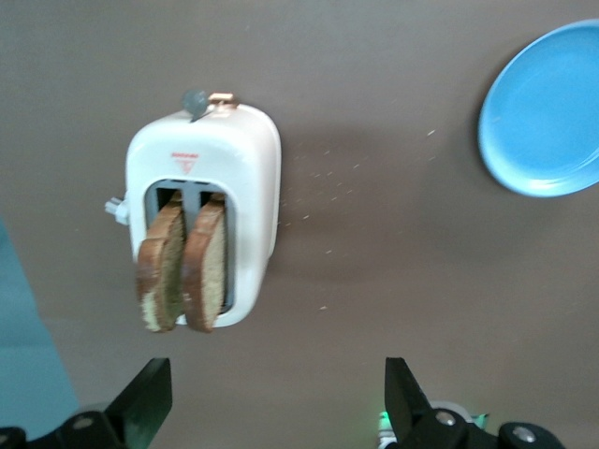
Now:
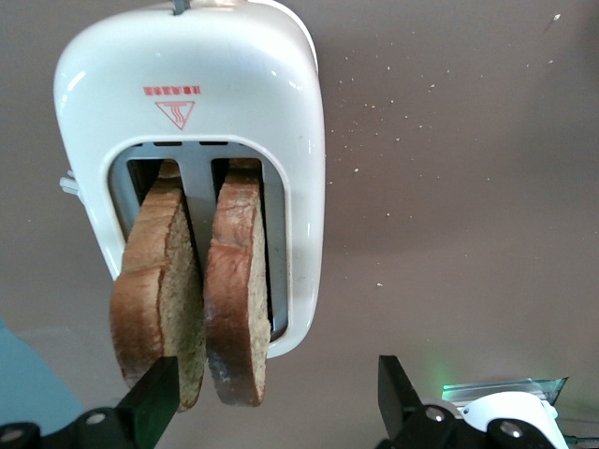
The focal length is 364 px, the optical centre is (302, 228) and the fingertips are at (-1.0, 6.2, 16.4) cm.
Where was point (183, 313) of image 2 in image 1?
[173, 274]
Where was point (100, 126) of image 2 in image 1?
[147, 169]
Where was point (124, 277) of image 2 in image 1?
[146, 240]
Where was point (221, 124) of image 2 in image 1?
[207, 173]
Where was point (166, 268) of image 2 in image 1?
[167, 241]
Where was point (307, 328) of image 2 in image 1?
[251, 306]
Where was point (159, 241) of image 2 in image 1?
[166, 228]
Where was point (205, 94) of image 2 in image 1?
[200, 158]
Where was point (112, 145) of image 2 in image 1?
[150, 179]
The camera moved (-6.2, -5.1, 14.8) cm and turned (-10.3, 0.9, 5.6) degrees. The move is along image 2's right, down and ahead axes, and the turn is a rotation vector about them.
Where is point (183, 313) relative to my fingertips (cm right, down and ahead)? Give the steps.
Match in image 1: (173, 274)
Lens distortion: small
With the camera's turn undone = (173, 274) rotated by (10.3, -0.9, -5.6) degrees = (170, 221)
Parallax in y = 221 − 313 = -92 px
Pixels from centre = 221 − 228 = -7 px
Depth = (focal length × move down − pixels from centre × move ahead) / parallax = (364 × (-5.1) − (-7) × 14.8) / (-92) = (-1856.4 − (-103.6)) / (-92) = -1752.8 / (-92) = 19.1 cm
Right of the camera = (x − centre x) × depth / focal length = (183 − 302) × 19.1 / 364 = -6.2 cm
Down from the camera = (y − centre y) × depth / focal length = (313 − 228) × 19.1 / 364 = 4.5 cm
From the fingertips = (right, down, depth) − fingertips = (-6.2, 4.5, 19.1) − (-1.0, 6.2, 16.4) = (-5.2, -1.7, 2.7) cm
If I closed now, would that point be between the fingertips? no
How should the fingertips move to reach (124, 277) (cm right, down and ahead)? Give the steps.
Match in image 1: (146, 240)
Lens distortion: small
With the camera's turn undone = (146, 240) rotated by (10.3, -0.9, -5.6) degrees = (137, 190)
Parallax in y = 190 − 277 = -87 px
Pixels from centre = 190 − 228 = -38 px
Depth = (focal length × move down − pixels from centre × move ahead) / parallax = (364 × (-5.1) − (-38) × 14.8) / (-87) = (-1856.4 − (-562.4)) / (-87) = -1294 / (-87) = 14.9 cm
Right of the camera = (x − centre x) × depth / focal length = (124 − 302) × 14.9 / 364 = -7.3 cm
Down from the camera = (y − centre y) × depth / focal length = (277 − 228) × 14.9 / 364 = 2.0 cm
From the fingertips = (right, down, depth) − fingertips = (-7.3, 2.0, 14.9) − (-1.0, 6.2, 16.4) = (-6.3, -4.2, -1.5) cm
If I closed now, would that point be between the fingertips? no
